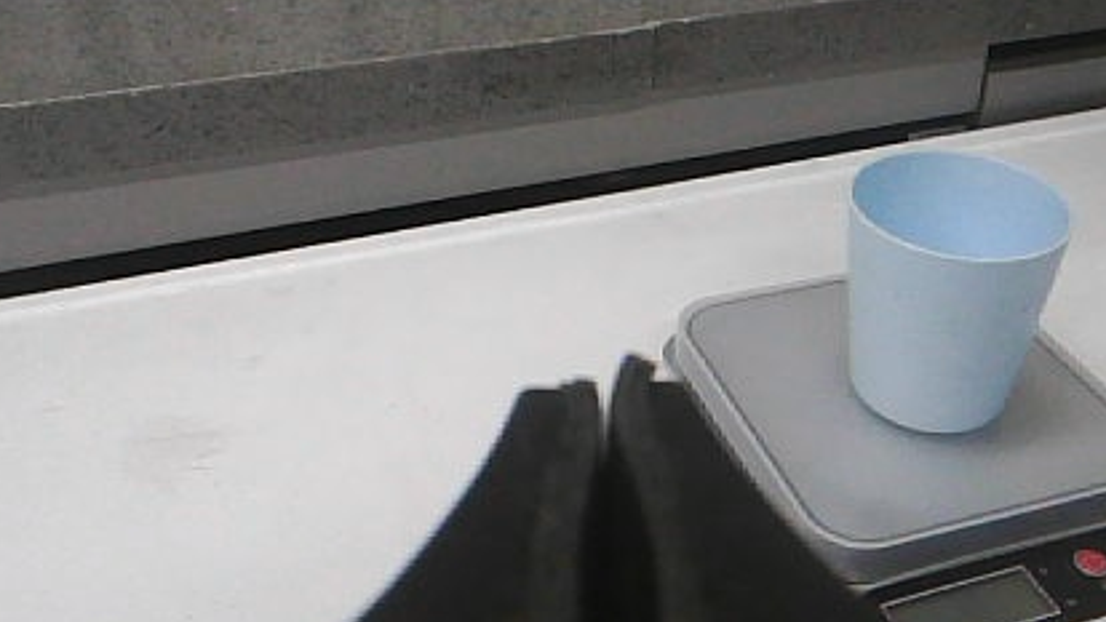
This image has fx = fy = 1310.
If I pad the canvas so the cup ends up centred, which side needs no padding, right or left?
Left.
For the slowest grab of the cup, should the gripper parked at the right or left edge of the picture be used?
Left.
